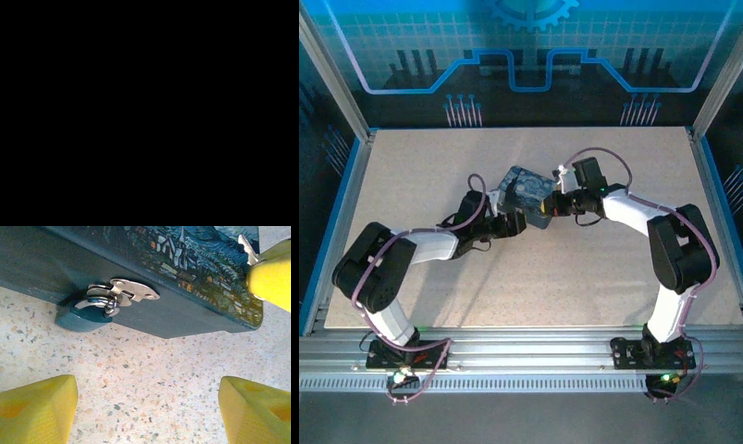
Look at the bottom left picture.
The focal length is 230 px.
- the pale metal hasp seen at column 134, row 289 from fingertips, gripper axes: 6 mm to the left, 37 mm up and 17 mm forward
- the padlock seen at column 84, row 314 from fingertips, gripper axes: 33 mm to the left, 16 mm up and 33 mm forward
